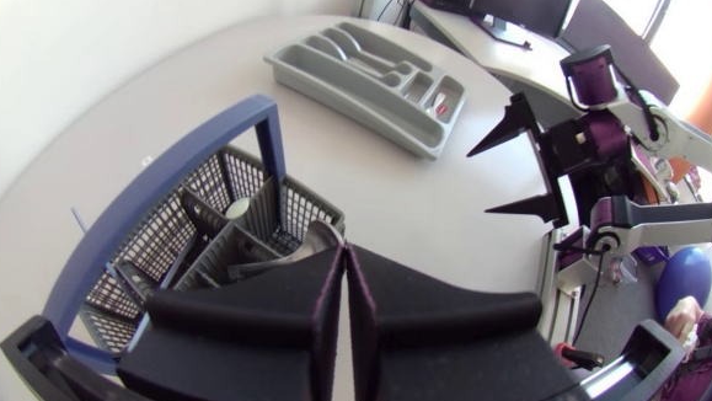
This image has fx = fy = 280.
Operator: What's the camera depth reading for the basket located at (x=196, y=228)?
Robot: 0.251 meters.
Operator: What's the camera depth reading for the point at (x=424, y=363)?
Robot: 0.039 meters.
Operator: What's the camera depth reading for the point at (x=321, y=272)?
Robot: 0.073 meters.
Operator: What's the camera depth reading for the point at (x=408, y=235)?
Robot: 0.373 meters.
